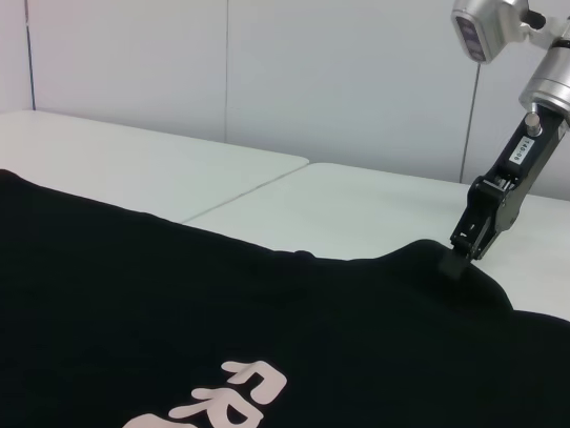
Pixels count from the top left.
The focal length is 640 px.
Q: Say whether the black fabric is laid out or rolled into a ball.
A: laid out, slightly rumpled
Q: please estimate depth for the pale wall @ x=255, y=58
(in cm)
A: approximately 91.8 cm
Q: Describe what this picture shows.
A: A robot arm with a dark gripper is touching a piece of black fabric with pale pink lettering, spread on a white table in front of a pale wall.
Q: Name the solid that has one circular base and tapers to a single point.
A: a cone
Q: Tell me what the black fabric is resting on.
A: The black fabric is resting on a white tabletop.
